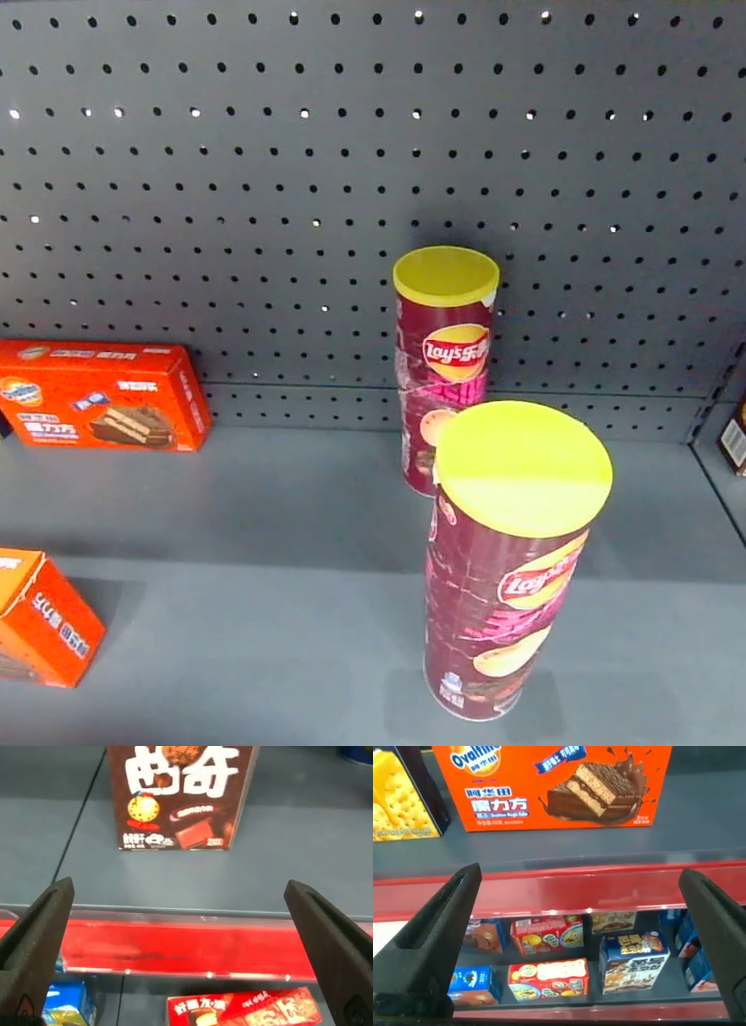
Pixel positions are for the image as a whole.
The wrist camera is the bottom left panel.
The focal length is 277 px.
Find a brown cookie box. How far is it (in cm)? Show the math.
Pixel: (180, 795)
Opposite edges: (113, 797), (245, 797)
Size in pixels = 245 − 113 = 132 px
Real size ≈ 8.9 cm
Distance = focal length × real size ÷ size in pixels = 277 × 8.9 ÷ 132 = 18.7 cm
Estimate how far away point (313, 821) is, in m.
0.248
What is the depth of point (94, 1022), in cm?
52.0
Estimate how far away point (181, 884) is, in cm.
20.2
